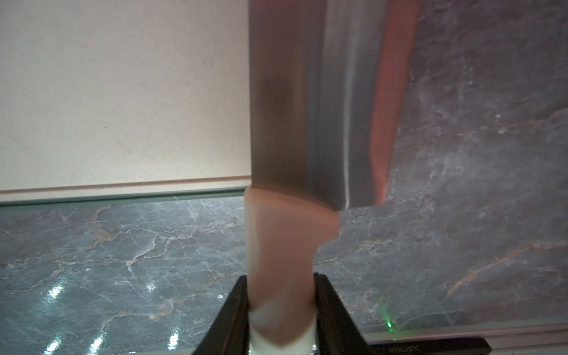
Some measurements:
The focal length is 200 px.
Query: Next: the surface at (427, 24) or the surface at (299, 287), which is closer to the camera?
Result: surface at (299, 287)
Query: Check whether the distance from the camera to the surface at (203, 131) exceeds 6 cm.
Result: Yes
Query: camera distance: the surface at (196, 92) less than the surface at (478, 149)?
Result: Yes
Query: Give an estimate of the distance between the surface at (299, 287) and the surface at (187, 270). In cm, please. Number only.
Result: 12.4
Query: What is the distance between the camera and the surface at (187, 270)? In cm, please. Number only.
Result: 16.0
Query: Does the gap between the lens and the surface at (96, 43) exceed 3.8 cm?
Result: Yes
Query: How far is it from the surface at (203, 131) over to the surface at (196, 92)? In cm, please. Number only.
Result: 1.8
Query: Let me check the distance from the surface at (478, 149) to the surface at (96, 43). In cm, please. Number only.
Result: 21.5
